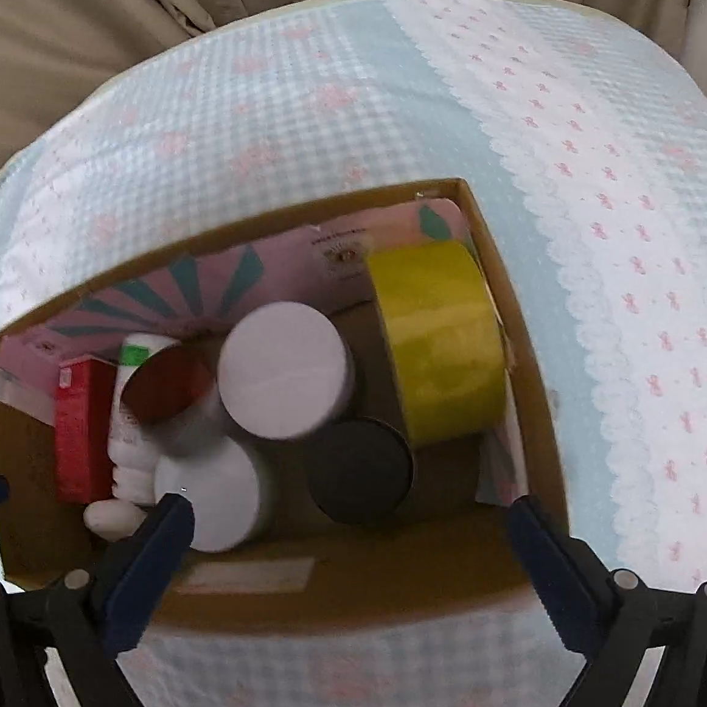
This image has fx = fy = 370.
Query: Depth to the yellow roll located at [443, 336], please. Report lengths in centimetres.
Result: ~12.5 cm
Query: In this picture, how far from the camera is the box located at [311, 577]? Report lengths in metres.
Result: ~0.143 m
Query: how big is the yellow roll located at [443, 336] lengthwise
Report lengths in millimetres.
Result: ~77 mm
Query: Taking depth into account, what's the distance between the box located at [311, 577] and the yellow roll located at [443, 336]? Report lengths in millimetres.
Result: ~111 mm
